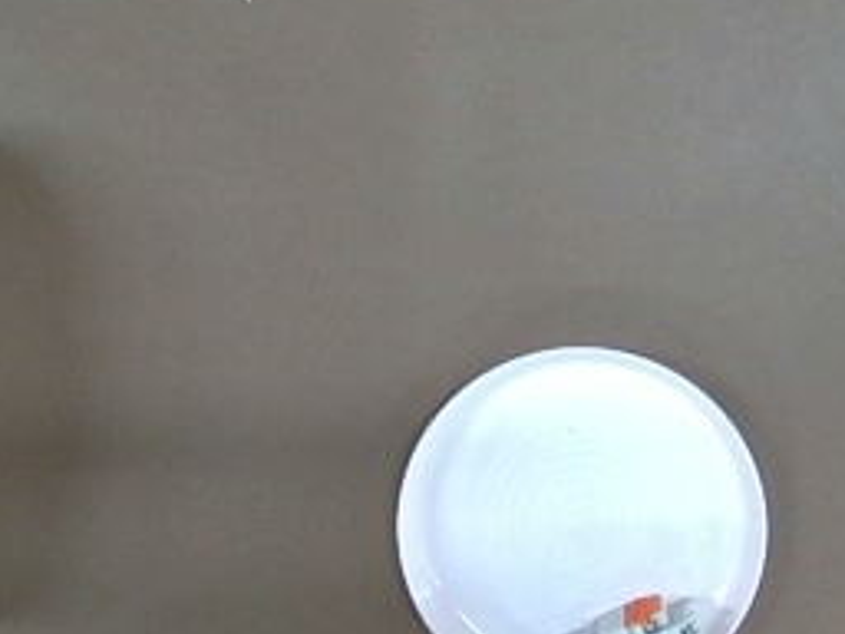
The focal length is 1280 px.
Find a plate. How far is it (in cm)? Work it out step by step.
Position in the image: (579, 483)
Opposite edges: (397, 528), (767, 528)
Size in the image = 767 - 397 = 370 px
Physical size ≈ 18.6 cm
Distance = focal length × physical size / size in the image = 1280 × 18.6 / 370 = 64.3 cm
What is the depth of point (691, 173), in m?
0.63
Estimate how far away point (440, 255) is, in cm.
64.1
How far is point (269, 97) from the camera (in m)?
0.63
